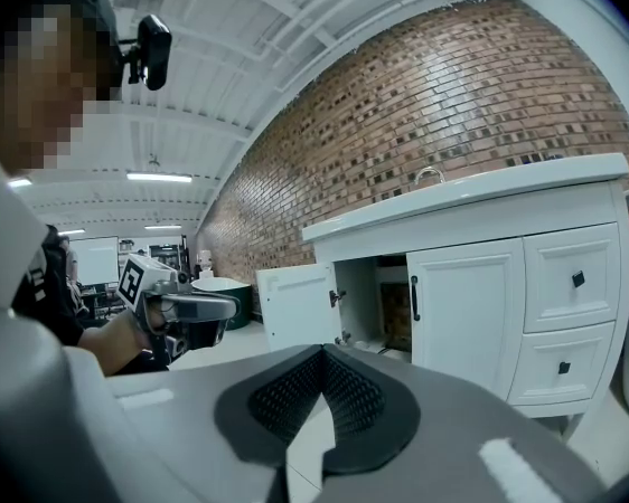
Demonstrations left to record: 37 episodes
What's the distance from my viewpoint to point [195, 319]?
Roughly 0.19 meters.

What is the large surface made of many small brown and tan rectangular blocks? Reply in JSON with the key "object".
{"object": "brick wall"}

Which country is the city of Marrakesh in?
Morocco

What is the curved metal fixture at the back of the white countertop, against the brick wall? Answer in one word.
Faucet

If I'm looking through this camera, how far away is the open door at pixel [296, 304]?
Close to 0.49 meters.

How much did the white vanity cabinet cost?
The photo can't tell me what the cabinet cost.

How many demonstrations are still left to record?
There are 37 episodes left to record.

